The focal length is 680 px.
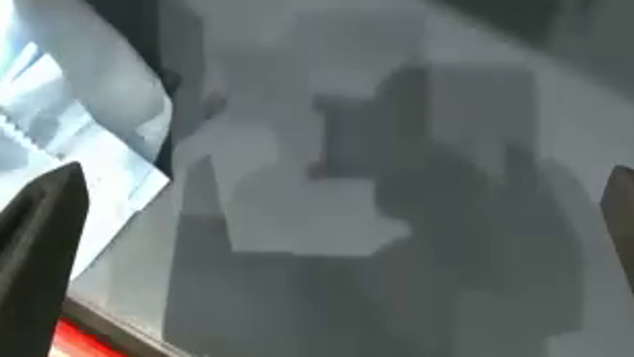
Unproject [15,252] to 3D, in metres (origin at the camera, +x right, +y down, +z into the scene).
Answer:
(-0.042, 0.011, 0.093)

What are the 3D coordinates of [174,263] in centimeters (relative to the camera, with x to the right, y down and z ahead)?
(-4.1, 2.5, 19.6)

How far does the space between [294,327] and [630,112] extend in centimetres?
11.8

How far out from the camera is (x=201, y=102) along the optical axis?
0.683ft

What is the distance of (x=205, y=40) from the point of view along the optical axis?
0.214 meters

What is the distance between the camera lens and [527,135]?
0.204m

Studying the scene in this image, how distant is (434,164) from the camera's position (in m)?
0.202

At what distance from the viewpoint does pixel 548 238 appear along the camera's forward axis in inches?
7.73

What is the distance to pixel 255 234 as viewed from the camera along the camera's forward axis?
19.8 centimetres

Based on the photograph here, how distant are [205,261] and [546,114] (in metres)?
0.110

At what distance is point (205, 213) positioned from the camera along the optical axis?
0.654ft

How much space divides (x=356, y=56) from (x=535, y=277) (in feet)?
0.276

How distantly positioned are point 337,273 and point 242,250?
2.8 cm

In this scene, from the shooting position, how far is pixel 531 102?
0.207 meters

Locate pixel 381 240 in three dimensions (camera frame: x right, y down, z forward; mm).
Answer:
(18, 18, 197)

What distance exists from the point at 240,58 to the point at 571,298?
0.393 ft

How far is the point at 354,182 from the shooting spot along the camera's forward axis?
201 mm

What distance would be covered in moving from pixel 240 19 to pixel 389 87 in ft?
0.169
